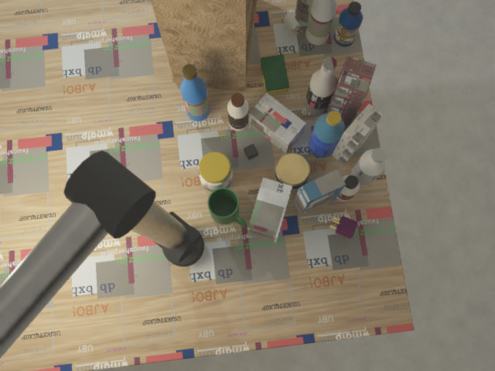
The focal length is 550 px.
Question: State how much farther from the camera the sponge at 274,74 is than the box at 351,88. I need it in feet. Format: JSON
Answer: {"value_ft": 0.6}

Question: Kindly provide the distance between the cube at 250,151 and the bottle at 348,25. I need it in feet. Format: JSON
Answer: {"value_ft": 1.3}

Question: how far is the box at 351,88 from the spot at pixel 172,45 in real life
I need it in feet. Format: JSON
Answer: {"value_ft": 1.3}

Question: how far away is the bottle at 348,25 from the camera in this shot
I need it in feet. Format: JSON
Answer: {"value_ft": 4.4}

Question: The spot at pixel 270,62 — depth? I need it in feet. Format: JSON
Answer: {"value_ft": 4.6}

